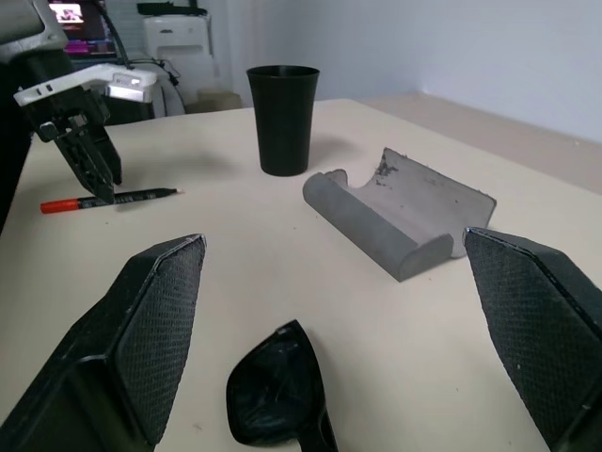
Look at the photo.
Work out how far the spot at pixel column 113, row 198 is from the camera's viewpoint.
~37.0 centimeters
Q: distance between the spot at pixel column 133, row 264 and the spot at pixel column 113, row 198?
~33.3 centimeters
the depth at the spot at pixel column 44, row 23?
~32.0 centimeters
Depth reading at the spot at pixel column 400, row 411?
~18.8 centimeters
